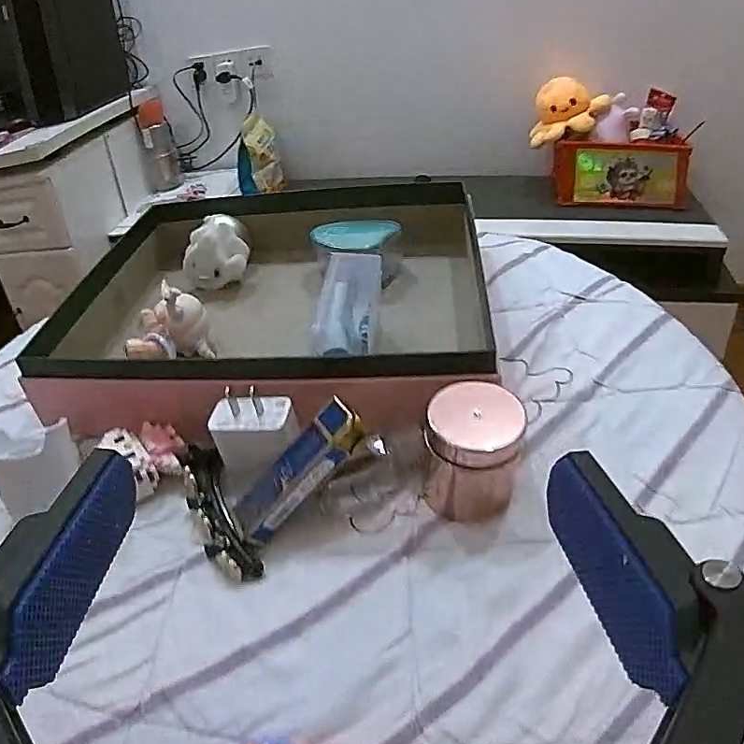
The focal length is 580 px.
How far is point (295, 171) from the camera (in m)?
1.60
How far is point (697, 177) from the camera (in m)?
1.32
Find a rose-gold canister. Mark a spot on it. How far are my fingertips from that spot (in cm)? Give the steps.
Where the fingertips would meet: at (341, 463), depth ≈ 12.9 cm
Rose-gold canister: at (476, 421), depth ≈ 24.2 cm
Forward = object depth - fingertip depth = 24.2 - 12.9 = 11.3 cm
Right of the fingertips ≈ 5.9 cm
Down from the fingertips ≈ 1.4 cm
Straight-line distance = sqrt(forward^2 + right^2 + down^2) = sqrt(11.3^2 + 5.9^2 + 1.4^2) = 12.8 cm
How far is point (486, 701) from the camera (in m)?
0.17
